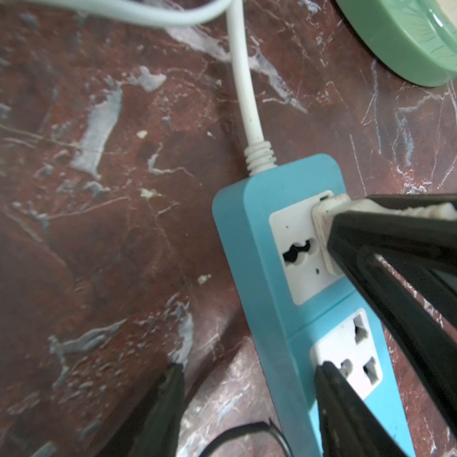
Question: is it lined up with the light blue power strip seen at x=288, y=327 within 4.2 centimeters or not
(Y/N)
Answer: Y

